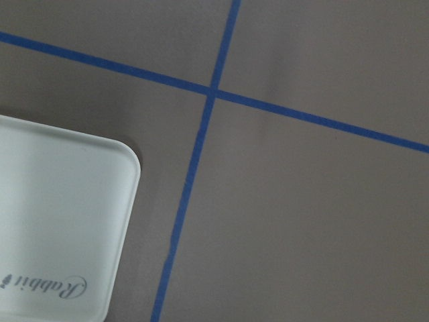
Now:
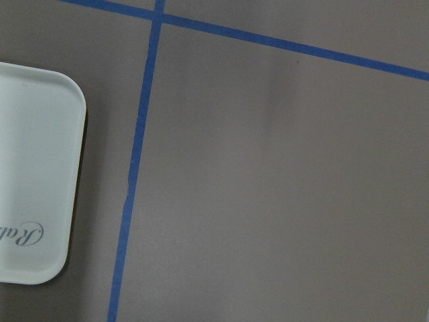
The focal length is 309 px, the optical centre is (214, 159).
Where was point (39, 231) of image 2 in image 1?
[83, 285]
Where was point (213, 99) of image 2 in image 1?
[255, 170]
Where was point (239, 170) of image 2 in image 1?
[273, 236]
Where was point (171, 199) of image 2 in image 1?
[209, 260]
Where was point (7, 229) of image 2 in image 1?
[52, 282]
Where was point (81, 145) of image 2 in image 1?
[131, 207]
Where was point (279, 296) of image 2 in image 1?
out of view
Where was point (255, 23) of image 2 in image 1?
[299, 103]
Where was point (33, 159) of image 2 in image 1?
[85, 218]
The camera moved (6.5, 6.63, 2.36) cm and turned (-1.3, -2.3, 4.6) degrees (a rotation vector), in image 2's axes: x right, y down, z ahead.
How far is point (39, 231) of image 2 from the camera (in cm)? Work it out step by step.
Same point in image 1: (83, 285)
Lens distortion: small
Without the rotation = (83, 285) rotated by (1.3, 2.3, -4.6) degrees = (108, 284)
Parallax in x = 108 - 39 = 69 px
Pixels from centre = 108 - 214 = -106 px
Depth = (focal length * move right - pixels from centre * move ahead) / parallax = (309 * 6.5 - (-106) * 2.36) / 69 = (2008.5 - (-250.16)) / 69 = 2258.66 / 69 = 32.7 cm
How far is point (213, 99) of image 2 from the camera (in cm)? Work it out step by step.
Same point in image 1: (255, 170)
Lens distortion: small
Without the rotation = (255, 170) rotated by (1.3, 2.3, -4.6) degrees = (268, 159)
Parallax in y = 159 - 99 = 60 px
Pixels from centre = 159 - 159 = 0 px
Depth = (focal length * move down - pixels from centre * move ahead) / parallax = (309 * 6.63 - 0 * 2.36) / 60 = (2048.67 - 0) / 60 = 2048.67 / 60 = 34.1 cm
